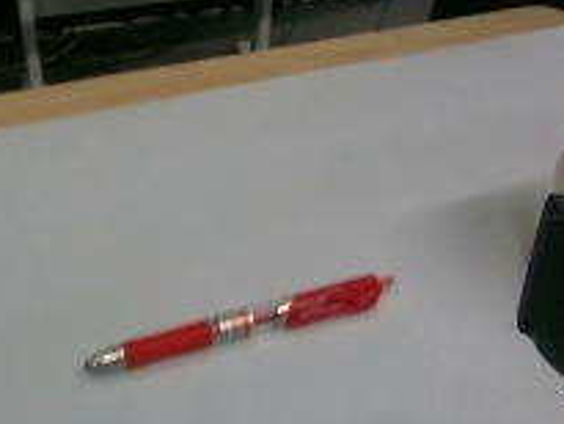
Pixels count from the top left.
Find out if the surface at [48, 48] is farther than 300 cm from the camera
no
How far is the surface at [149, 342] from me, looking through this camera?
It's roughly 24.6 cm from the lens.
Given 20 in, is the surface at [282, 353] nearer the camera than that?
yes
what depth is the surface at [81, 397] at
Maybe 23.2 cm.
